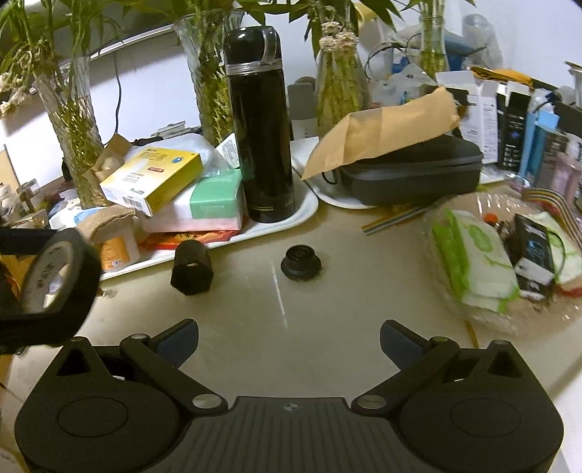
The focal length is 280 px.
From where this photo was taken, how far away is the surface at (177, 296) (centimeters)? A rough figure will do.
28 cm.
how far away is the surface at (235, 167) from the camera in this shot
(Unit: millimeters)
371 mm.
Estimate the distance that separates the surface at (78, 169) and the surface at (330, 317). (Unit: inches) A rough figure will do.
18 in.
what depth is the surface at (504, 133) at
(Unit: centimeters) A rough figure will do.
38 cm.
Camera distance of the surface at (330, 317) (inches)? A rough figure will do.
9 in.
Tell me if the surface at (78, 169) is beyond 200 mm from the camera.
Yep.
